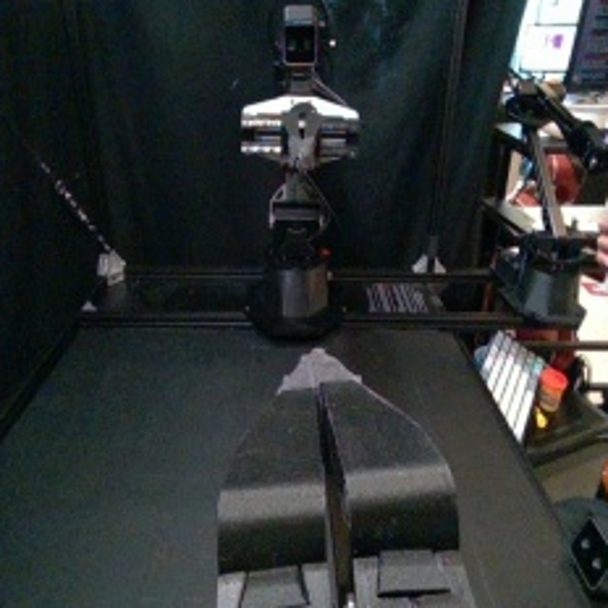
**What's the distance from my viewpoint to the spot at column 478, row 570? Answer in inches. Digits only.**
17.5

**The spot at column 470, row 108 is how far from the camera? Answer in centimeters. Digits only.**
93.0

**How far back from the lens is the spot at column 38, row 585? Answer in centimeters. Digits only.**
42.0

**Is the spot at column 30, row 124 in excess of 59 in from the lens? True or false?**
False

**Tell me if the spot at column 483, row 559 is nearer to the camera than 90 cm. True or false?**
True

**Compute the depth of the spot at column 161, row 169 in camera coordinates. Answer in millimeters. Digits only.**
950

